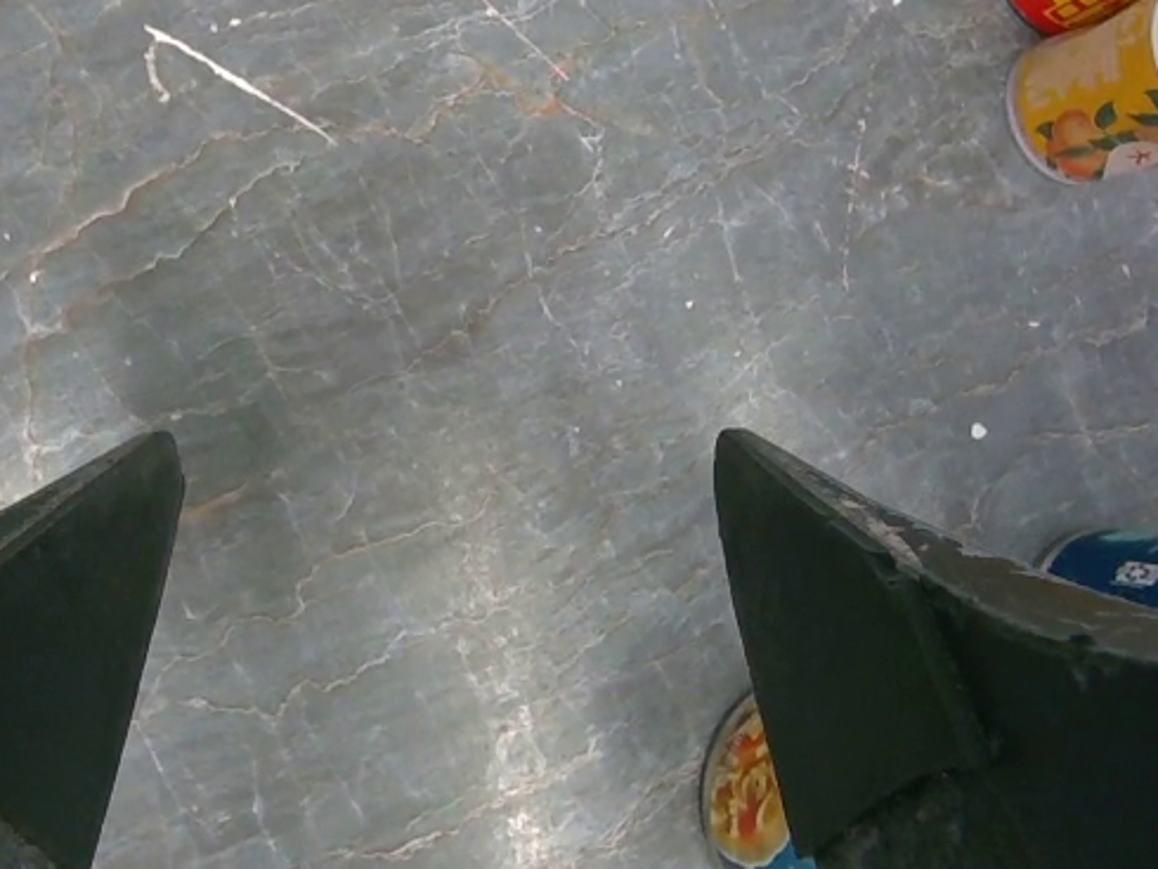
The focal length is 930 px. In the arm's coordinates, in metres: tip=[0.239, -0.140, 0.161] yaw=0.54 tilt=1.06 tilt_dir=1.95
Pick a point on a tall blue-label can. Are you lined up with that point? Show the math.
Tall blue-label can: pixel (1147, 570)
Where the gripper would land if lowered vertically: (314, 464)
Offset right in the image ≈ 0.290 m
Offset up in the image ≈ -0.040 m
Image right, in the arm's axes = (cos(yaw), sin(yaw)) = (cos(0.54), sin(0.54)) = (0.858, 0.514)
Image up, in the arm's axes = (-sin(yaw), cos(yaw)) = (-0.514, 0.858)
Move = offset right × image right + offset up × image up = 0.290 × (0.858, 0.514) + (-0.040) × (-0.514, 0.858) = (0.269, 0.115) m
Target = tip + move = (0.239, -0.140) + (0.269, 0.115) = (0.508, -0.025) m
Length of the move = √(0.269² + 0.115²) = 0.293 m
Lined up (within 0.02 m)? 0.293 ≥ 0.02, so no
